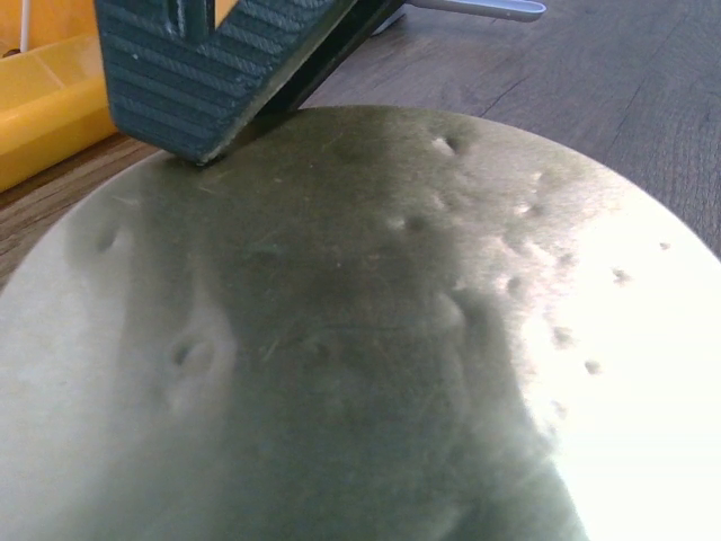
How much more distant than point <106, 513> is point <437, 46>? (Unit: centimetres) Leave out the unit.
25.1

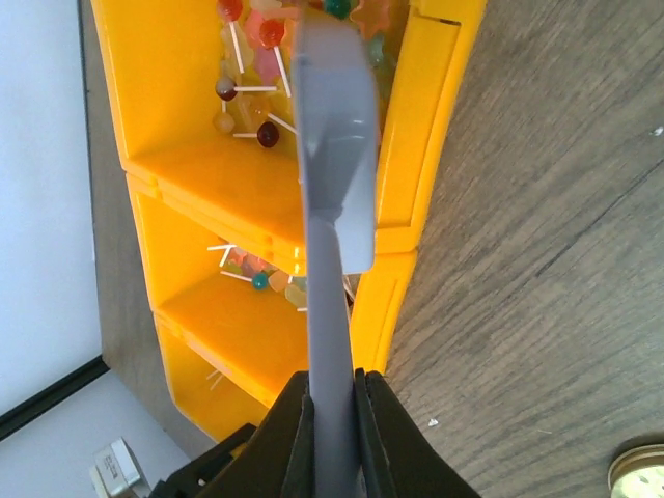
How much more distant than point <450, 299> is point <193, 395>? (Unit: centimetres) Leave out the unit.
14.4

